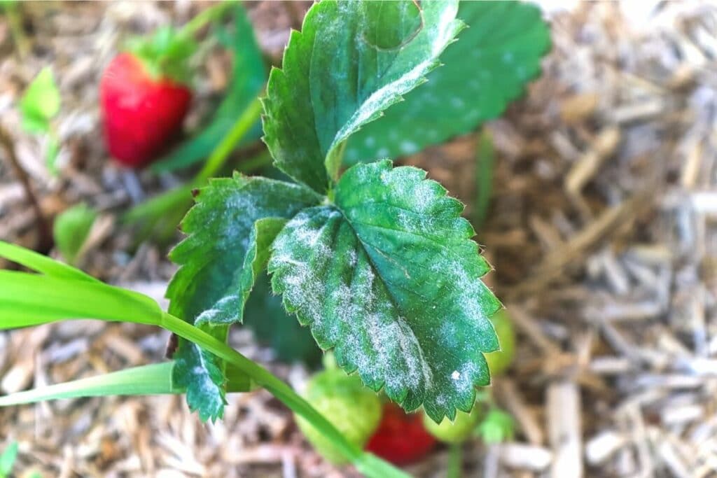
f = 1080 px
(1) How far should the jaws open to grab the red strawberry @ [145, 97]? In cm, please. Answer in JSON.
Solution: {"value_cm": 2.6}
(2) How far should the jaws open to grab the unripe green strawberry @ [340, 411]? In cm, please. Answer in JSON.
Solution: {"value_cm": 2.3}
(3) How far should the jaws open to grab the green leaf @ [393, 287]? In cm, please. Answer in JSON.
Solution: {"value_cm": 3.7}
(4) Estimate the actual length of the red strawberry @ [145, 97]. In cm, please. Answer in JSON.
Solution: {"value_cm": 4.1}
(5) whats closer to the camera the unripe green strawberry @ [340, 411] or the red strawberry @ [145, 97]
Answer in JSON.
Solution: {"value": "unripe green strawberry"}
